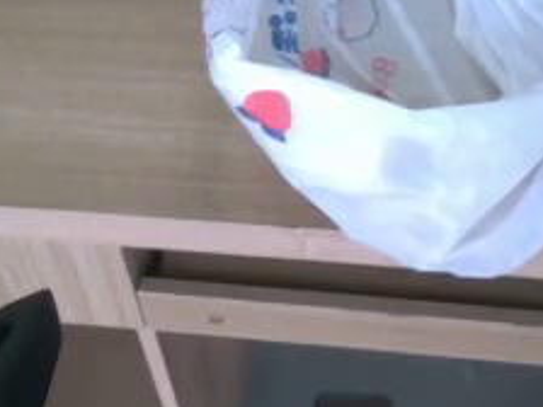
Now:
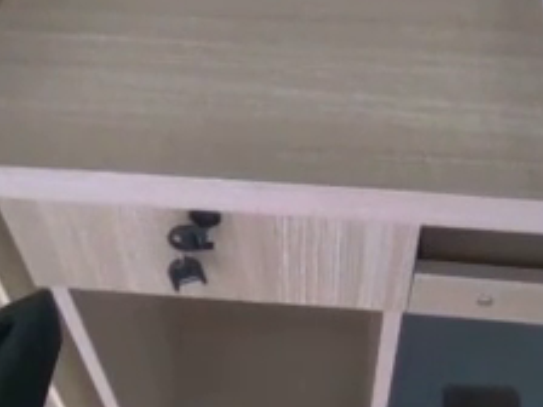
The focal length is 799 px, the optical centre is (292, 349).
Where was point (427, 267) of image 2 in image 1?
[153, 285]
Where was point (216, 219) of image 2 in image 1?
out of view
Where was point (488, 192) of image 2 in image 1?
[158, 212]
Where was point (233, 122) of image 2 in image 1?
out of view
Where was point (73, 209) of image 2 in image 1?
out of view
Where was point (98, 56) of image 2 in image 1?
out of view
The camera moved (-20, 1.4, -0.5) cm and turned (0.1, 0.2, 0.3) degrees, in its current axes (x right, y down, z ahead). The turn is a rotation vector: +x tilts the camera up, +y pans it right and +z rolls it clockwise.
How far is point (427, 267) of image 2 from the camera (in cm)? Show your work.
Match in image 1: (153, 285)
Lens distortion: small
Without the rotation = (153, 285) rotated by (-0.1, -0.2, -0.3) degrees = (150, 287)
Parallax in x = 150 − 427 = -277 px
Pixels from centre = 150 − 292 = -142 px
Depth = (focal length × move right − pixels from centre × move ahead) ÷ parallax = (799 × (-20) − (-142) × (-0.5)) ÷ (-277) = (-15980 − 71) ÷ (-277) = -16051 ÷ (-277) = 57.9 cm
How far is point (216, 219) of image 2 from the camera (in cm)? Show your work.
Match in image 1: out of view, so can't triangulate
Estimated depth ≈ 53.1 cm
